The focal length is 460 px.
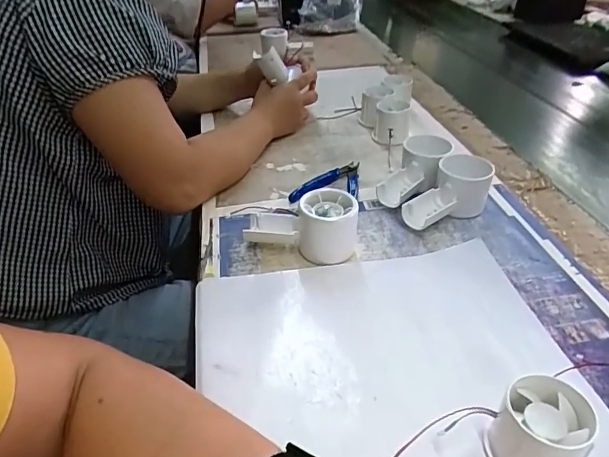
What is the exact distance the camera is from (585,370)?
351 mm

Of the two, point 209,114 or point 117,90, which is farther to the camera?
point 209,114

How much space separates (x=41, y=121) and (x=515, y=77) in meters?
1.261

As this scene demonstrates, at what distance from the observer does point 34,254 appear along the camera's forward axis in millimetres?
562

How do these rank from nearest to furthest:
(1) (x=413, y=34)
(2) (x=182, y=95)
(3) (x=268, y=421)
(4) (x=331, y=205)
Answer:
(3) (x=268, y=421), (4) (x=331, y=205), (2) (x=182, y=95), (1) (x=413, y=34)

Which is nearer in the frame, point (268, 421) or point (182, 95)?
point (268, 421)

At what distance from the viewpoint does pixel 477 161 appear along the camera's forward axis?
50.9 cm

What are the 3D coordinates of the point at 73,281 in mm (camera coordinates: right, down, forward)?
(-297, 68, 587)

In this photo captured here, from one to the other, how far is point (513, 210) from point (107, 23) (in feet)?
1.613

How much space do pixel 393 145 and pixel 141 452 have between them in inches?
20.63

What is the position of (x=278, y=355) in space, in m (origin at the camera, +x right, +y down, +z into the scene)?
(-0.022, 0.104, 0.373)

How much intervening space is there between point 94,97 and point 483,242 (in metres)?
0.427

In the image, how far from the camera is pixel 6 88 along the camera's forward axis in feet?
1.568

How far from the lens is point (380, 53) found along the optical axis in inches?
39.64

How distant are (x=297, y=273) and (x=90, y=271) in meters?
0.316

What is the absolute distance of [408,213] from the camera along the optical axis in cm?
49.9

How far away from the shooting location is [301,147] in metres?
0.662

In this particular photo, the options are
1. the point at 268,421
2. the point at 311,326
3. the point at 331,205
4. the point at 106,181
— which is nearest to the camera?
the point at 268,421

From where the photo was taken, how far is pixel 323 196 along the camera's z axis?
47.1 centimetres

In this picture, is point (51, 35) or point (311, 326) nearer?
point (311, 326)

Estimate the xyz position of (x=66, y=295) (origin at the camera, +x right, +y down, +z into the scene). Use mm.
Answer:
(-304, 85, 583)

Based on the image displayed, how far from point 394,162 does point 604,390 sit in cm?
37.1

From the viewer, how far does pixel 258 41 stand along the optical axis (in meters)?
1.151
